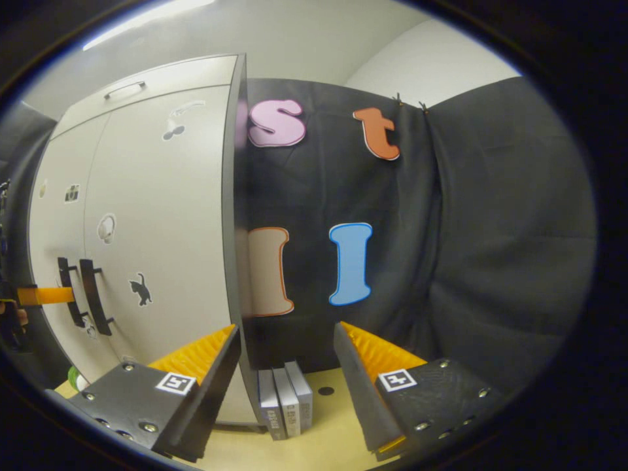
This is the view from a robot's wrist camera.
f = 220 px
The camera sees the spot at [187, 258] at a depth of 23.0 cm.
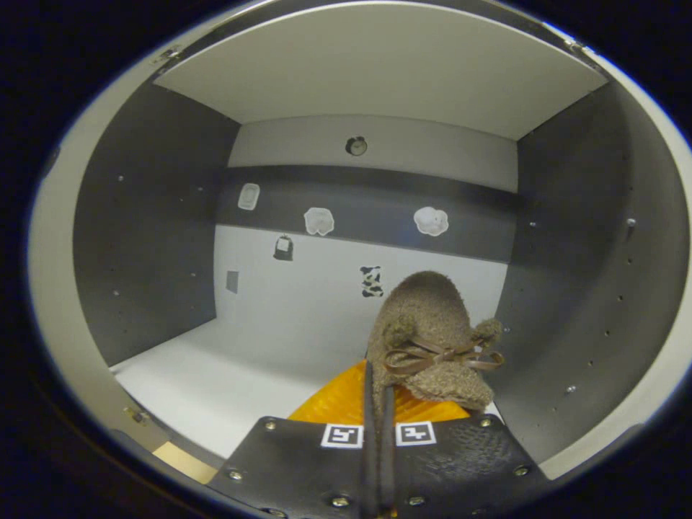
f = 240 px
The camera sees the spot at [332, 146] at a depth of 30.7 cm.
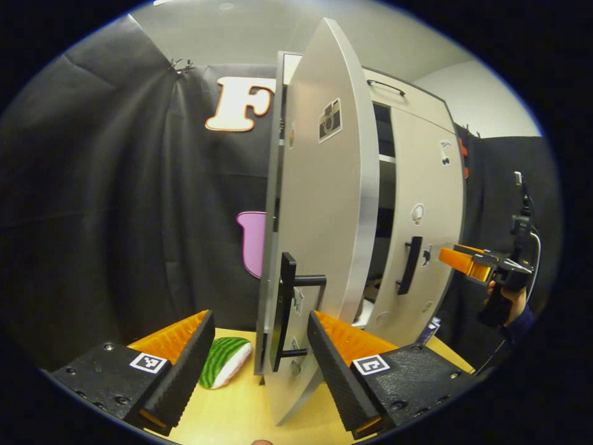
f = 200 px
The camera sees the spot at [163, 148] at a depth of 58.1 cm.
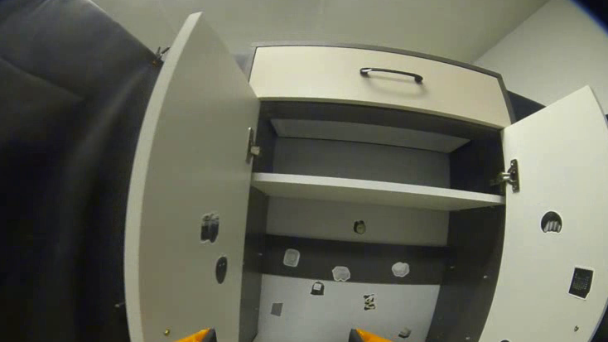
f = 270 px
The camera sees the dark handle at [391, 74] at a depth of 44.3 cm.
